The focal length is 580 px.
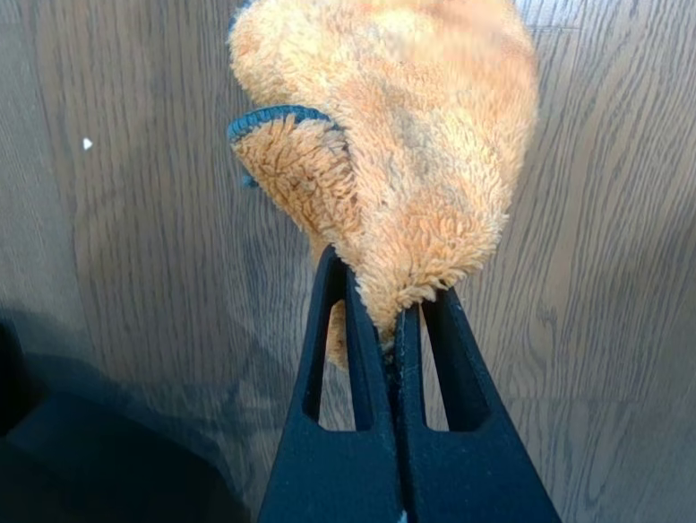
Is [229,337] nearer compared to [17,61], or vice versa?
[17,61]

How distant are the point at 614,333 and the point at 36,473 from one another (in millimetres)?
456

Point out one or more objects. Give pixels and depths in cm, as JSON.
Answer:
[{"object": "cloth", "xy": [401, 126], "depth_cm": 15.0}]

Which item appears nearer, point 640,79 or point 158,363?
point 640,79

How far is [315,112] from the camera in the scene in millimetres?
148

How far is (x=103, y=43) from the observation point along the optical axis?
1.303 ft

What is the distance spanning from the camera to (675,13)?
0.39 m

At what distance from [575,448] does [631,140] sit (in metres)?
0.30

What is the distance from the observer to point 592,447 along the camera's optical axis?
0.56 metres

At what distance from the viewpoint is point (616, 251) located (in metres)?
0.47

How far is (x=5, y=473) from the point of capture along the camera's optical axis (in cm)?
33.5

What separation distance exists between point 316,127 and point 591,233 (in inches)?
14.65

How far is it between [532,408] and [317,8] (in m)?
0.45

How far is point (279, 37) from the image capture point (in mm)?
177

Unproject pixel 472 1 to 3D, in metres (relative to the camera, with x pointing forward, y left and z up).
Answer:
(0.204, -0.043, 0.091)

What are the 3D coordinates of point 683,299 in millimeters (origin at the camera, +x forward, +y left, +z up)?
(483, -277, -31)

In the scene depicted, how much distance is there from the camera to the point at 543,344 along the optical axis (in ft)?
1.66

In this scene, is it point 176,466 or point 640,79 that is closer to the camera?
point 640,79
